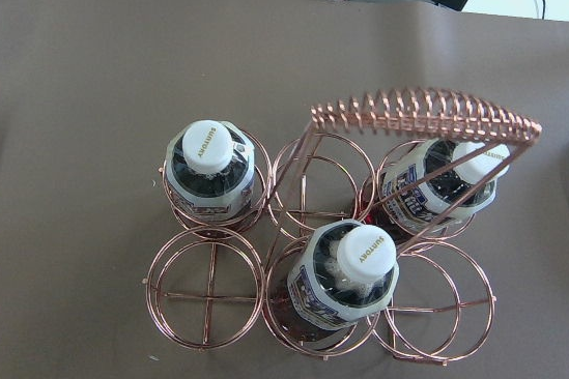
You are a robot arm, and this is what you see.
How wide is the cap at [206, 140] where the fingers would close on it? Report lengths in inches. Write numbers in words. One inch
What is the distance between the camera and the cap at [206, 140]? Report lengths in inches. Write numbers in words. Eleven inches
